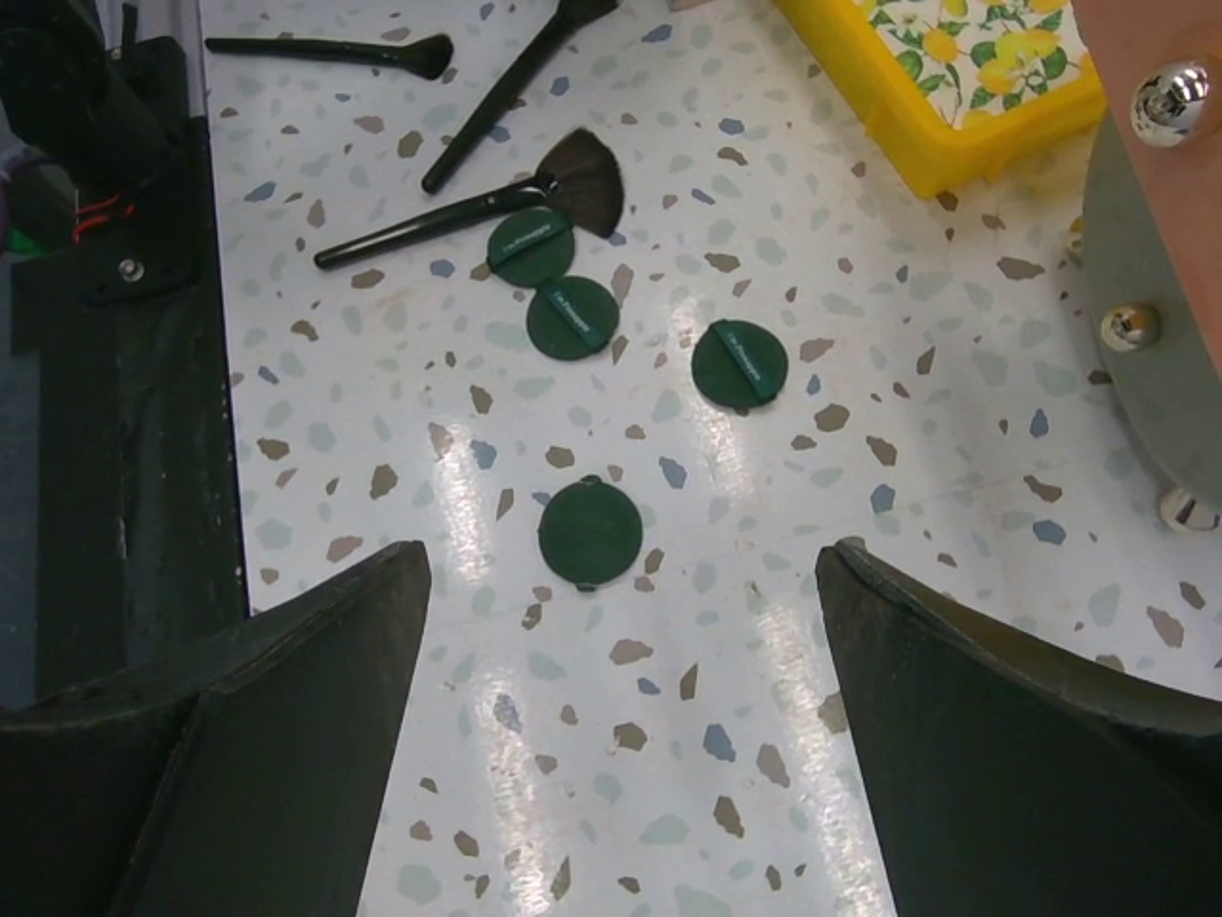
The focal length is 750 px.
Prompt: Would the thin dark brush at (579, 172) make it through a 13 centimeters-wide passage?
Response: yes

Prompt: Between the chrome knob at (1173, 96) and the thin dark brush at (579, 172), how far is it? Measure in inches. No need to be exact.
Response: About 12 inches, straight-line.

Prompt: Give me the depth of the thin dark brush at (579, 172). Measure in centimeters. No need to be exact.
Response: The thin dark brush at (579, 172) sits about 44 centimeters away.

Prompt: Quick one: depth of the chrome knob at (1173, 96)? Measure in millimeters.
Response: Its depth is about 197 millimeters.

